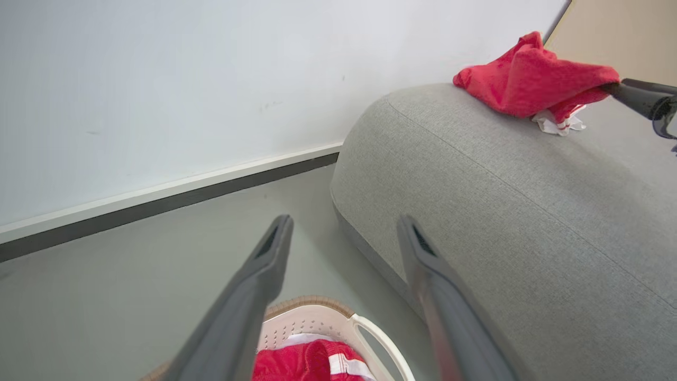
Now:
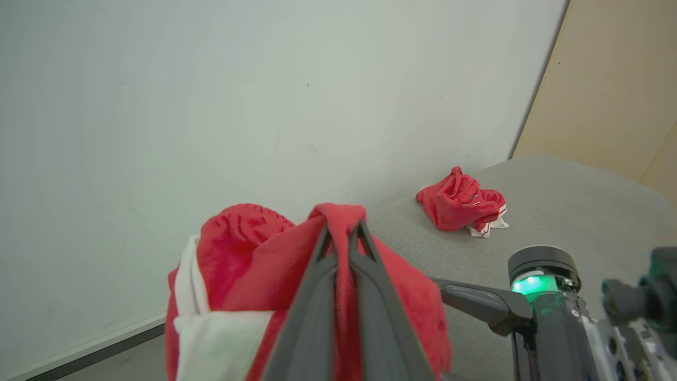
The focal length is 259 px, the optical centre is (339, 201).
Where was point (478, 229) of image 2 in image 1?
[558, 120]
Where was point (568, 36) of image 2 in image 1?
out of view
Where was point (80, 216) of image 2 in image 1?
out of view
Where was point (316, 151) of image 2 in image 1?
out of view
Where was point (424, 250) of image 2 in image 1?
[482, 140]
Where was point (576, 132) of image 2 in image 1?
[604, 62]
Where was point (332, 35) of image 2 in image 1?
out of view
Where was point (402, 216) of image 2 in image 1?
[441, 96]
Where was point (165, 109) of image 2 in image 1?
out of view
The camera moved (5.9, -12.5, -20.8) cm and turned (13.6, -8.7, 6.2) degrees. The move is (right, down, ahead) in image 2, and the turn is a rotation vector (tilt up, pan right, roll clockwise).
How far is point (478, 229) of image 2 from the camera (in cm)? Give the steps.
Same point in image 1: (558, 120)
Lens distortion: too large to triangulate
Depth ≈ 52.1 cm
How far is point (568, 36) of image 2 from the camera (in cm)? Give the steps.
Same point in image 1: out of view, so can't triangulate
Depth ≈ 100.4 cm
